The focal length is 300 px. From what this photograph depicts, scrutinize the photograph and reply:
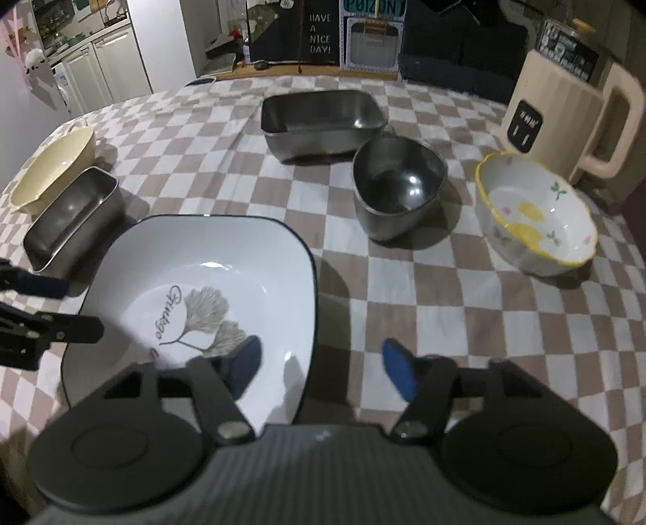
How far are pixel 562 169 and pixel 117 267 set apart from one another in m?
0.511

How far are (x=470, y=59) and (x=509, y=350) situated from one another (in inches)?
74.15

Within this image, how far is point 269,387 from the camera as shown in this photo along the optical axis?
0.185 meters

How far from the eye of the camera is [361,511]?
37mm

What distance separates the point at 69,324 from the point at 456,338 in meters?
0.276

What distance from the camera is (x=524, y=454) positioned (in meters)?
0.041

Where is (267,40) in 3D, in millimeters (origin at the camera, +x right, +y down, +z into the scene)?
(-371, -1542, 1516)

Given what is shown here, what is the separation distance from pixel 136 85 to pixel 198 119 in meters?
2.226

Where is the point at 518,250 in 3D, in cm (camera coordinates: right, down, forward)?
(16.3, -2.1, 21.4)

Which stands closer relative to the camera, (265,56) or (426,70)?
(426,70)

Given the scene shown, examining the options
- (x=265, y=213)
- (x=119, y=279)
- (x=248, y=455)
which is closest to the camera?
(x=248, y=455)

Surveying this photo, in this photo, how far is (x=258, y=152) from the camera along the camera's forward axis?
32.4cm

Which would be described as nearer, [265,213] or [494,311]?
[494,311]

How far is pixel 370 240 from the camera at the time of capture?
0.255 m

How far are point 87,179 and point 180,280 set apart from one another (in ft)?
0.697

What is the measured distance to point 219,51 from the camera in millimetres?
1671

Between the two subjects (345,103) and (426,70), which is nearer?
(345,103)

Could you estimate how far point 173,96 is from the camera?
441 mm

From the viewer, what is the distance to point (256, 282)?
226mm

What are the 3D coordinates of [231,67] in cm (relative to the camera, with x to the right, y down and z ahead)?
(-65.5, -147.4, 169.1)

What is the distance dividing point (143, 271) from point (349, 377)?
18.7 centimetres

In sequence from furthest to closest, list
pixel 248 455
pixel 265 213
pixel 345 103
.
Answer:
pixel 345 103 → pixel 265 213 → pixel 248 455

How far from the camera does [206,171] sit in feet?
1.019
